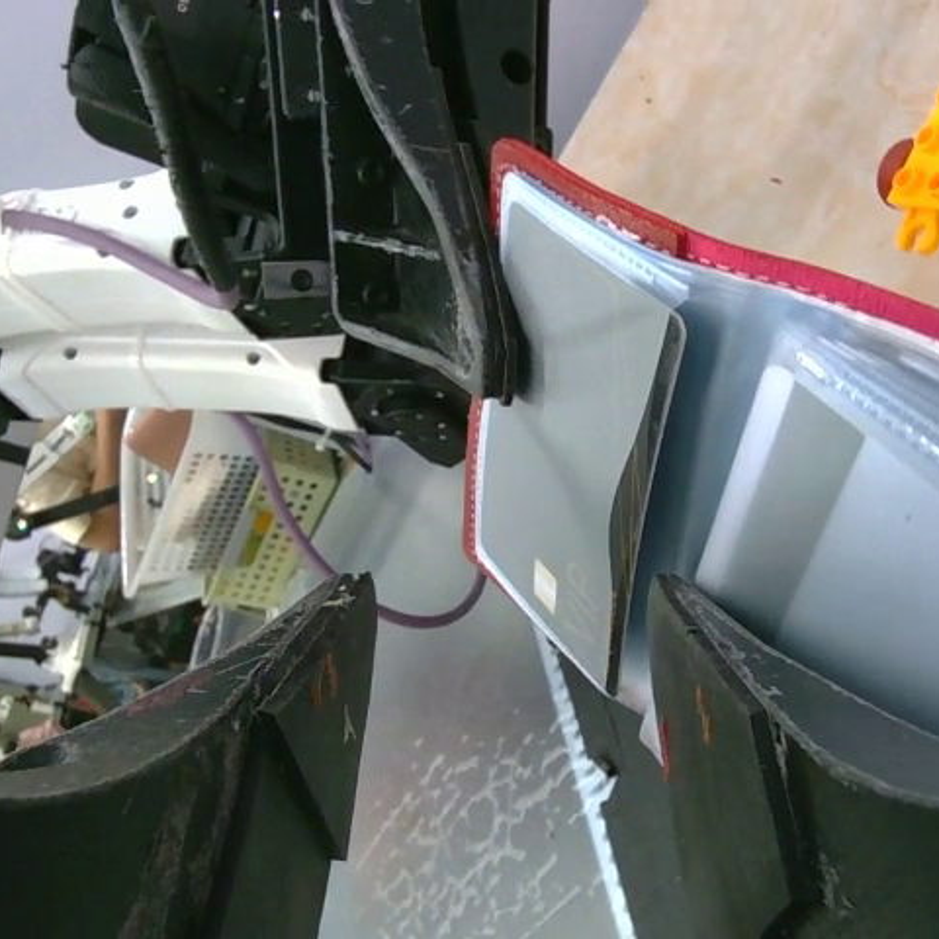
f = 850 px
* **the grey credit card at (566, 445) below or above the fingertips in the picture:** Above.
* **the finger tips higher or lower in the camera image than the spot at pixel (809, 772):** Higher.
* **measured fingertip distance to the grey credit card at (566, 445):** 31 millimeters.
